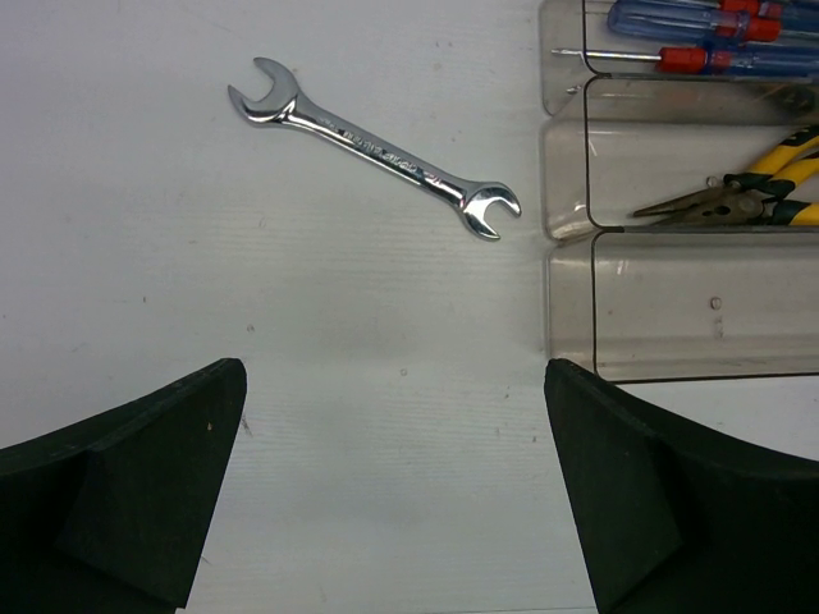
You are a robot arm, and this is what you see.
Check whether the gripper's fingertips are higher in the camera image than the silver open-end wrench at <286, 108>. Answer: No.
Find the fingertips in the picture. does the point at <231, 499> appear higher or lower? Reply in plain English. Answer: In the picture, the point at <231, 499> appears lower than the fingertips.
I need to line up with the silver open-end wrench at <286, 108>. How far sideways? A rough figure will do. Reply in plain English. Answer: Best guess: 7 centimetres to the left.
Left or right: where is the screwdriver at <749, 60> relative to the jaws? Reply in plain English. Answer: For the screwdriver at <749, 60>, it's right.
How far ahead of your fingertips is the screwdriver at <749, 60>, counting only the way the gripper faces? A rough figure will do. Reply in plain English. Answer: 23 centimetres along the approach axis.
